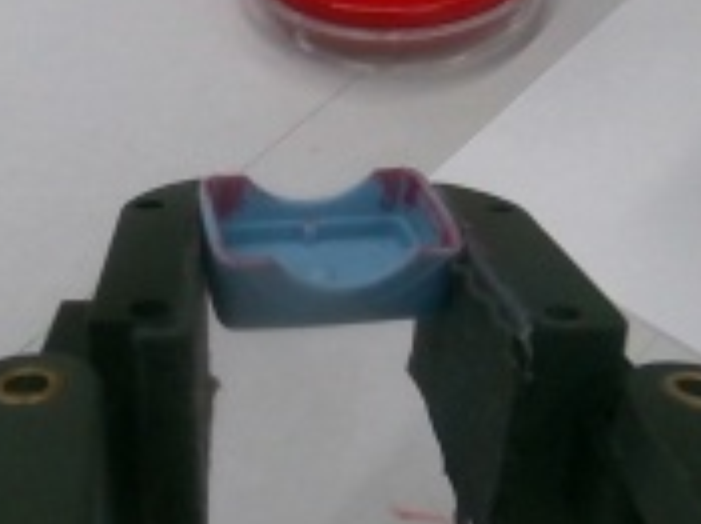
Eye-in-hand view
[request] Depth of the surface at column 698, row 46 from the viewer?
[reply] Close to 22.4 centimetres.
[request] How much farther into the scene does the surface at column 238, row 454 lie than the surface at column 142, row 322?
[reply] About 8.3 centimetres further away.
[request] Distance between the surface at column 294, row 262 and the surface at column 238, row 454 please
[reply] About 8.2 centimetres.
[request] So is the surface at column 250, row 278 further from the camera than 10 centimetres, would you say? (Y/N)
[reply] N.
[request] What distance separates the surface at column 250, row 278 from the surface at column 514, row 450?
[reply] 2.7 centimetres or so.
